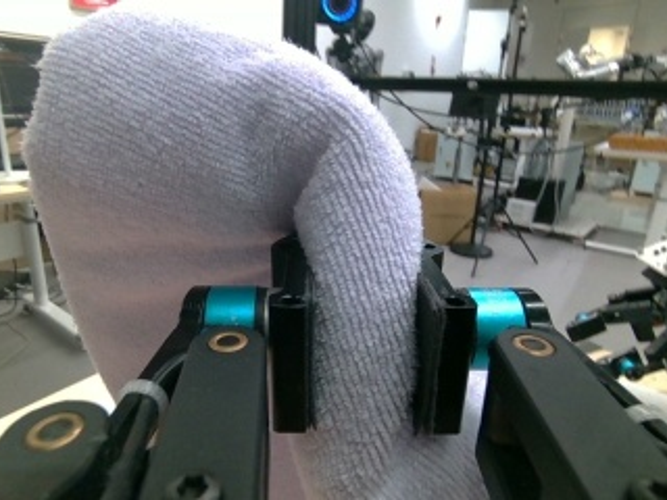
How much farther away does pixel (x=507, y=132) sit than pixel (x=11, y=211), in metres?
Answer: 1.93 metres
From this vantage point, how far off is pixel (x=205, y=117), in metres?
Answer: 0.08 metres
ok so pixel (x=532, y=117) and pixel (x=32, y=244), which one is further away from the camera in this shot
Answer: pixel (x=532, y=117)
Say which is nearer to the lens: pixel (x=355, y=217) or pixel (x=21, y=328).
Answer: pixel (x=355, y=217)
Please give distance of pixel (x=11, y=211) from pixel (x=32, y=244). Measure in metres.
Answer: 0.15 metres
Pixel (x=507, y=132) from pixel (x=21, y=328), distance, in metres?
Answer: 3.48 metres
